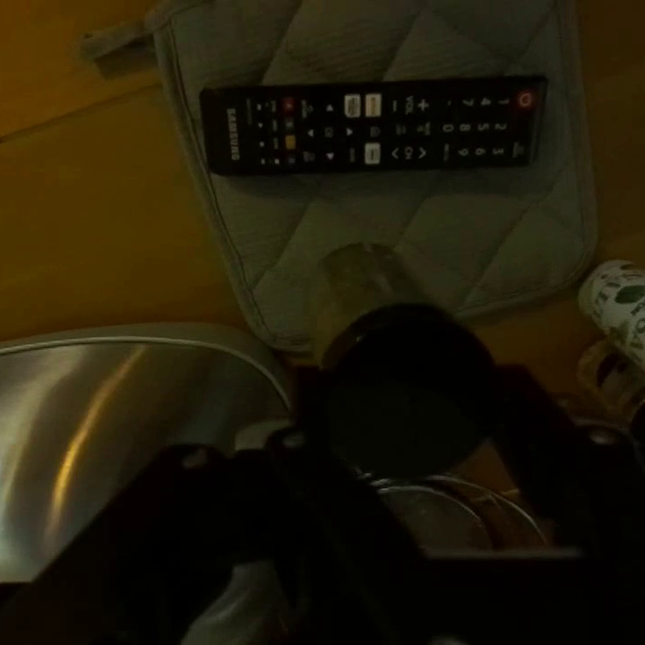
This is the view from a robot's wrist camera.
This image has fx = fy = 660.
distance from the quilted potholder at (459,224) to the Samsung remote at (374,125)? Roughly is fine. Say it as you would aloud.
Eight centimetres

